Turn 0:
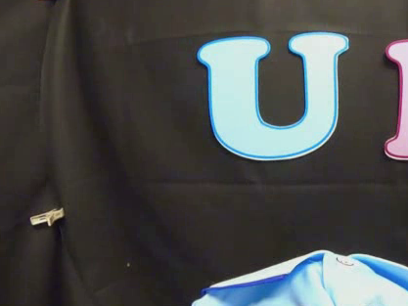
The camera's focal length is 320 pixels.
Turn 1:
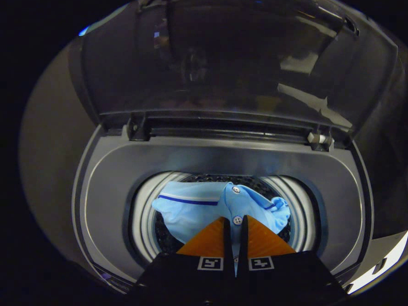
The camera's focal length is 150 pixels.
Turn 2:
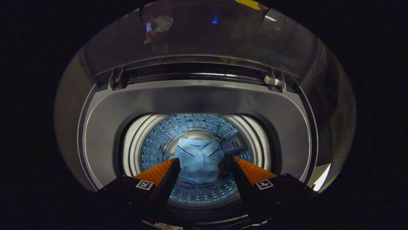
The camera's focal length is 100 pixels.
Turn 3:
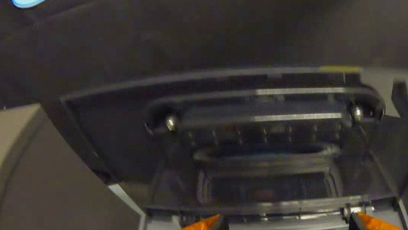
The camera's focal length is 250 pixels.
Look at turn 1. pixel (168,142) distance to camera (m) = 0.178
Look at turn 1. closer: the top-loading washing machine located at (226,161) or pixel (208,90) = pixel (208,90)
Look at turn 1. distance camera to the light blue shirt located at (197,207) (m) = 0.156
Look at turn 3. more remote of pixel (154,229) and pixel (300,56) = pixel (300,56)
